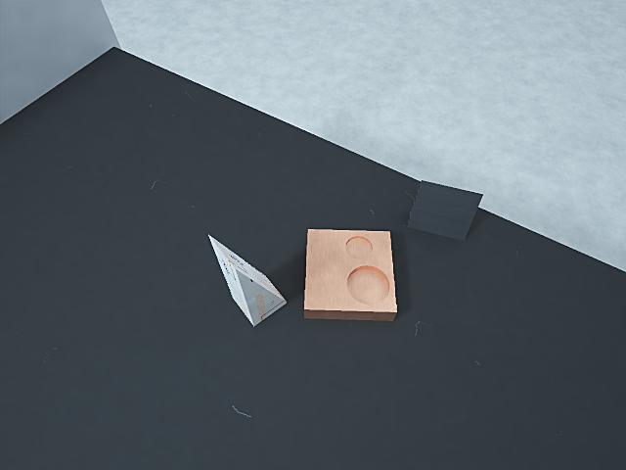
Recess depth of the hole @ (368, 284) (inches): 0.3 inches
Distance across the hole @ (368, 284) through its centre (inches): 1.9 inches
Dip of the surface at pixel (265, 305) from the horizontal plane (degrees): 90°
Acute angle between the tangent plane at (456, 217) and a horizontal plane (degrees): 69°
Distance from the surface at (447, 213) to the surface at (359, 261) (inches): 5.0 inches
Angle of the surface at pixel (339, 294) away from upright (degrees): 90°
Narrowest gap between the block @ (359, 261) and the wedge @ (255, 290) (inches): 0.8 inches
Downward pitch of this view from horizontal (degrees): 58°
